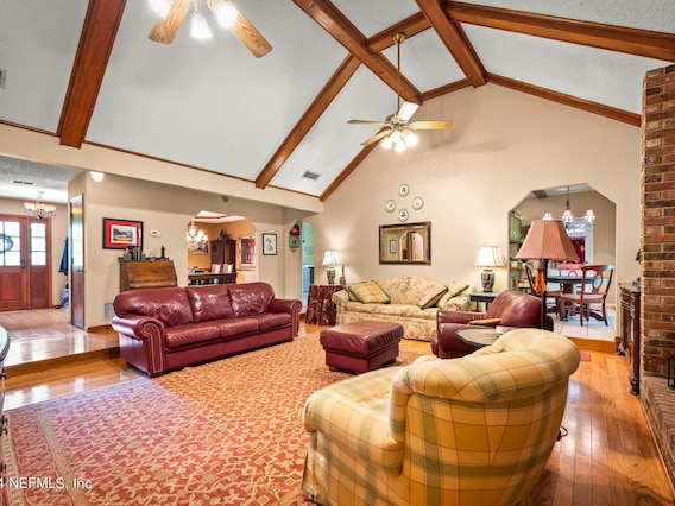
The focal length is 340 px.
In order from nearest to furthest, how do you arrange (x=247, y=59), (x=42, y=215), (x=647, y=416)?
1. (x=647, y=416)
2. (x=247, y=59)
3. (x=42, y=215)

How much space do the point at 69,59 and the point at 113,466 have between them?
3645 mm

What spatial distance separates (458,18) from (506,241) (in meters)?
3.10

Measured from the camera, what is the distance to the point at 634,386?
9.67ft

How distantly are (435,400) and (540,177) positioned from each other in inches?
190

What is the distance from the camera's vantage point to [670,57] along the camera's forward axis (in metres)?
2.51

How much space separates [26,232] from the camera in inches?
295

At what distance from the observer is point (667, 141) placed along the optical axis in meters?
2.51

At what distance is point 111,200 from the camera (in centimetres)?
519

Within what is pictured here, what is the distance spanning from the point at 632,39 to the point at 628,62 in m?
0.39

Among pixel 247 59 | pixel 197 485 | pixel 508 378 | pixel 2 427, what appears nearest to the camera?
pixel 508 378

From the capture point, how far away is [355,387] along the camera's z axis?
5.92ft

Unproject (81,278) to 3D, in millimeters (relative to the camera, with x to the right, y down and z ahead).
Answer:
(-3826, 383, 5087)

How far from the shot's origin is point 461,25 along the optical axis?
3838 mm

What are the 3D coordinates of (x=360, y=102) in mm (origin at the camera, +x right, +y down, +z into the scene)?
(388, -2486, 5575)

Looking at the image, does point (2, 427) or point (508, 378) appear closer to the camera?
point (508, 378)

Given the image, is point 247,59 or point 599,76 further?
point 247,59

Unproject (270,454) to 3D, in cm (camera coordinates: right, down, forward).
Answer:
(-42, 126, 211)

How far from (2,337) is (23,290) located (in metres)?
8.04

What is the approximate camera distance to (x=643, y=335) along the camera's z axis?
2621 millimetres

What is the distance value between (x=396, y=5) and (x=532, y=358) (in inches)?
156

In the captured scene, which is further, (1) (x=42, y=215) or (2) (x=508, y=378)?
(1) (x=42, y=215)

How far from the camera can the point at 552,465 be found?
1997mm
